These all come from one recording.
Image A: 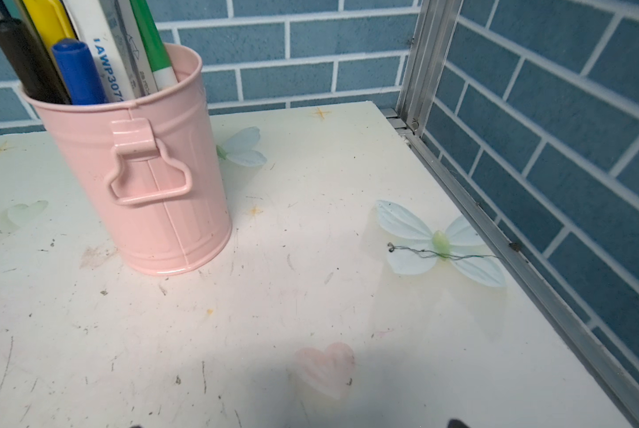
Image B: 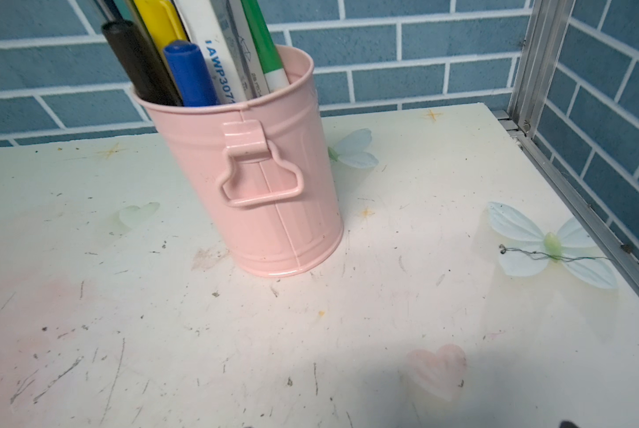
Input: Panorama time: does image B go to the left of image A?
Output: yes
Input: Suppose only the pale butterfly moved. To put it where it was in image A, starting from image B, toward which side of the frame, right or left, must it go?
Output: left
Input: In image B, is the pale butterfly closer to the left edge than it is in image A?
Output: no
